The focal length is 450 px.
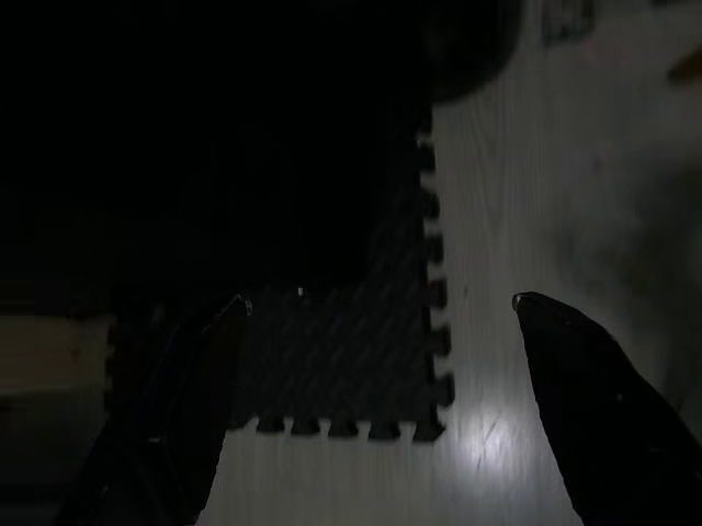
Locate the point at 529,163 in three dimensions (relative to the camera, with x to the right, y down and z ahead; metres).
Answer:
(0.186, -0.104, 0.476)

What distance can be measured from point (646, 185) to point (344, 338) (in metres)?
0.338

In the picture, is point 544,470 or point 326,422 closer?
point 544,470

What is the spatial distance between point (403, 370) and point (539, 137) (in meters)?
0.287

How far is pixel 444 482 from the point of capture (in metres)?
0.436

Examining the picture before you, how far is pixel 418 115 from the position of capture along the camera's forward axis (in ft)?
1.731

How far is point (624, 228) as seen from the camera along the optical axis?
426 millimetres

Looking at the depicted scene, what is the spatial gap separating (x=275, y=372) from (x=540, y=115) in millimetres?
413

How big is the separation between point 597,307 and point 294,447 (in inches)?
13.82

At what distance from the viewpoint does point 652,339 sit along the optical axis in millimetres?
402

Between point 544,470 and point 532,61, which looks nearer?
point 544,470

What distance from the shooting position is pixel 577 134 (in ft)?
1.521

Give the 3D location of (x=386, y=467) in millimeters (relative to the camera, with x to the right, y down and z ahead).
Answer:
(33, 212, 458)

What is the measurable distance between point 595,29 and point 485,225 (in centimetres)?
23.8

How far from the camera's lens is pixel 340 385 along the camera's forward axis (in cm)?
49.1

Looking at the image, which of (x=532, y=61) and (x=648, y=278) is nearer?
(x=648, y=278)

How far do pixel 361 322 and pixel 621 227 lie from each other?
0.906 ft

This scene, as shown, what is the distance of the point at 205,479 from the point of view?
0.079 m

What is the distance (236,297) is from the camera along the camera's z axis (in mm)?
105

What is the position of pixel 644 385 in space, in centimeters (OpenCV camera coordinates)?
(4.9, 2.1, 7.5)

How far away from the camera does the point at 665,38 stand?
44.6 cm
